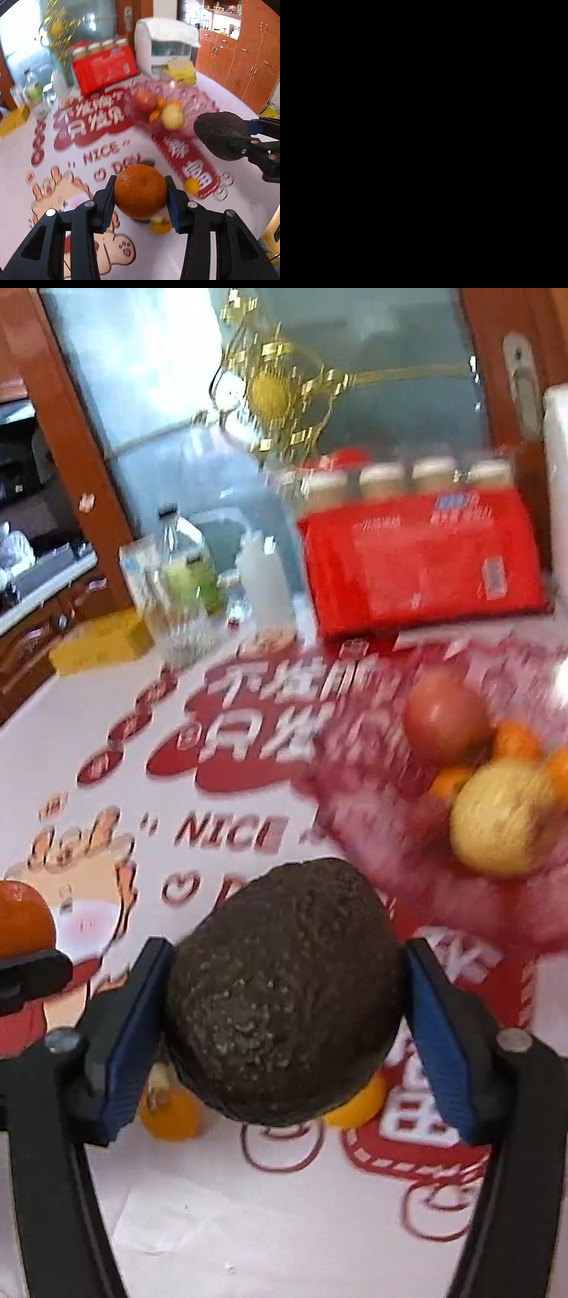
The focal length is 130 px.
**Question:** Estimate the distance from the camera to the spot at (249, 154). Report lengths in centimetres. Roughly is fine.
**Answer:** 9 cm.

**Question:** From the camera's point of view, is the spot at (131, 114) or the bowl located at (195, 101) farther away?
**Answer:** It would be the bowl located at (195, 101).

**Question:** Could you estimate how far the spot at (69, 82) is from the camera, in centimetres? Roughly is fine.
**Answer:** About 58 cm from the camera.

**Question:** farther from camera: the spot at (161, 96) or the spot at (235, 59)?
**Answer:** The spot at (235, 59).

